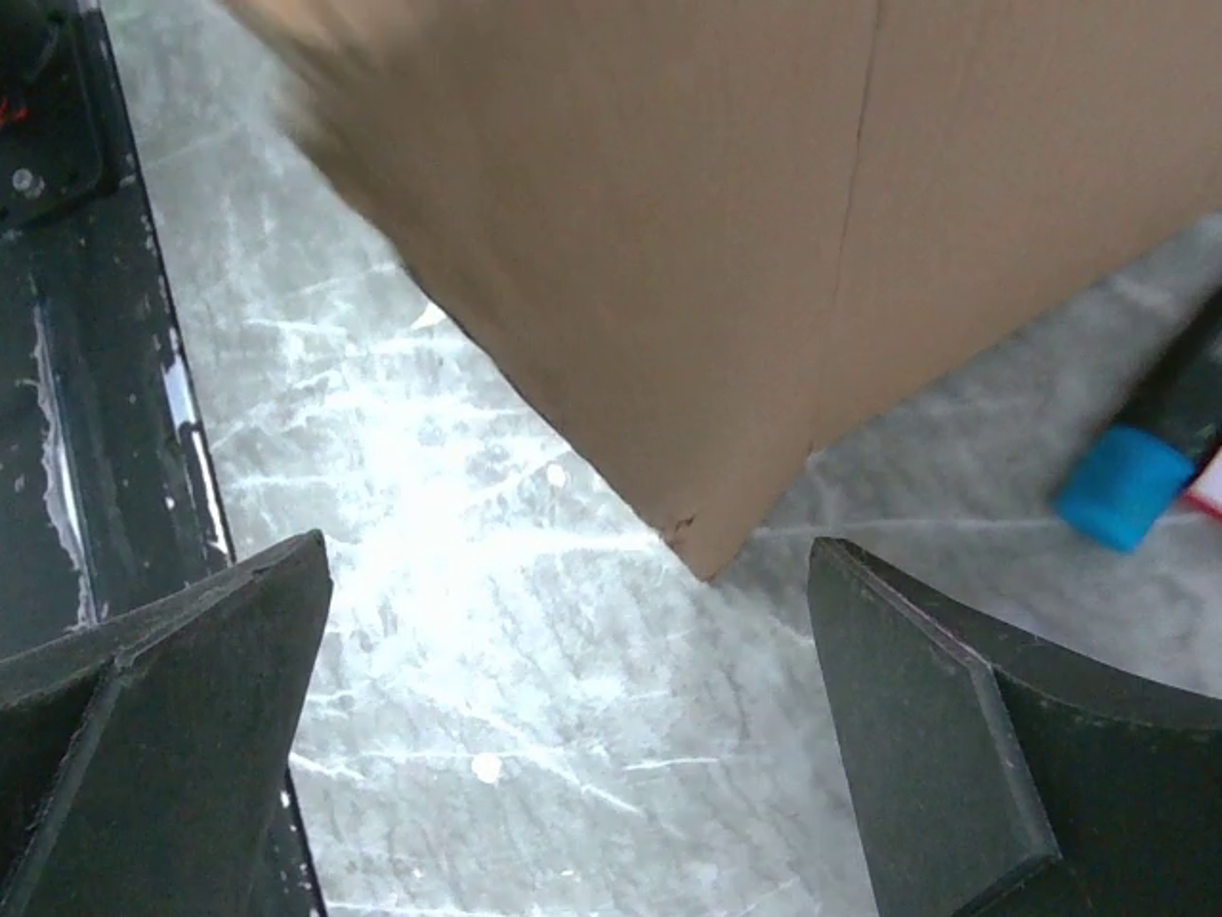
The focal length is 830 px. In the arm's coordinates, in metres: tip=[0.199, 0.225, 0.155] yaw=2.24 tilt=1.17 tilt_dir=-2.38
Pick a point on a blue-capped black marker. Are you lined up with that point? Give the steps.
Blue-capped black marker: at (1167, 430)
Going straight down, the gripper lands at: (680, 626)
Error right in the image ≈ 0.157 m
Error up in the image ≈ 0.055 m
Image right, in the arm's axes = (cos(yaw), sin(yaw)) = (cos(2.24), sin(2.24)) = (-0.620, 0.784)
Image up, in the arm's axes = (-sin(yaw), cos(yaw)) = (-0.784, -0.620)
Move = error right · image right + error up · image up = 0.157 · (-0.620, 0.784) + 0.055 · (-0.784, -0.620) = (-0.140, 0.089) m
New position = tip + move = (0.199, 0.225) + (-0.140, 0.089) = (0.059, 0.314) m
Length of the move = √((-0.140)² + 0.089²) = 0.166 m
Lined up (within 0.02 m)? 0.166 ≥ 0.02, so no
